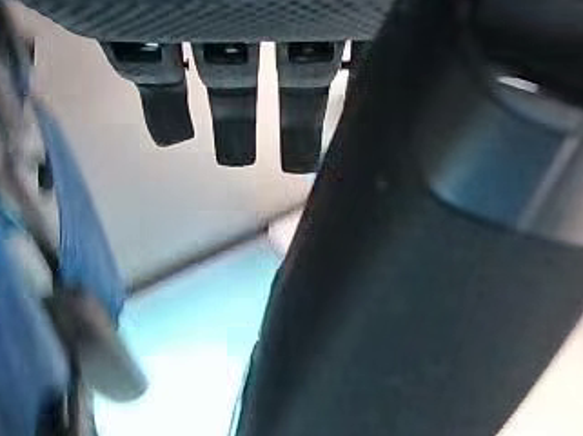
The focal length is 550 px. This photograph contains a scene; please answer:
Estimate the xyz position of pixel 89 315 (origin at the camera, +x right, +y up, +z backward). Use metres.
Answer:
(-0.097, -0.047, -0.263)

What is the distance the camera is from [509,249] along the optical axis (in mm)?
50

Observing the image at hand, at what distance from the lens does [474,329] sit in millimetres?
54

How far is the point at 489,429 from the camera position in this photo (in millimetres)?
62

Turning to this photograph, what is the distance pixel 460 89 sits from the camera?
47mm

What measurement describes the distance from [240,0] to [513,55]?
2.9 centimetres

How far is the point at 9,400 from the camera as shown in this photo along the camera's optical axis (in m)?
0.226

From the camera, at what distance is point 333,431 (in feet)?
0.210

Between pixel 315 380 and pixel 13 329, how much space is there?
220 millimetres

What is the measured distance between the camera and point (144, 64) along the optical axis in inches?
5.26

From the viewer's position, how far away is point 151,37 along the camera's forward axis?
0.073 meters

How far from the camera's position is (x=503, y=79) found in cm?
4.6

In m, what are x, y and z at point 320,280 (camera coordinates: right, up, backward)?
(0.003, -0.007, -0.059)

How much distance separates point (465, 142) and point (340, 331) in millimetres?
24

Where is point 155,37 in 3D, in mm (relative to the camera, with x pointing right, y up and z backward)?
(-18, 24, -73)
